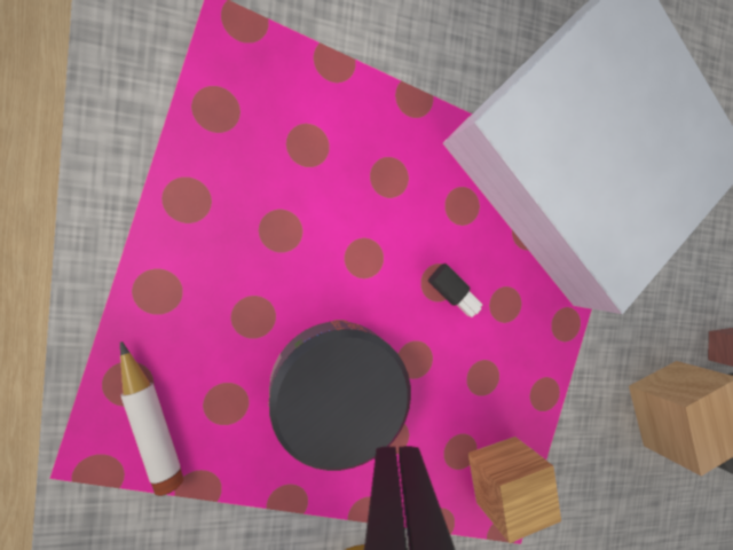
approach-axis distance from fingertips to the marker - 2.5 in
closest to claw, the plug or the can - The can
the block near (686, 415) camera depth - 10.7 in
fingers to the spot at pixel (301, 277) forward along the approach axis - 4.6 in
wrist cam up-down from the tool axis to the box near (603, 150) - Up 4.4 in
measured fingertip distance to the cube near (514, 488) - 5.9 in
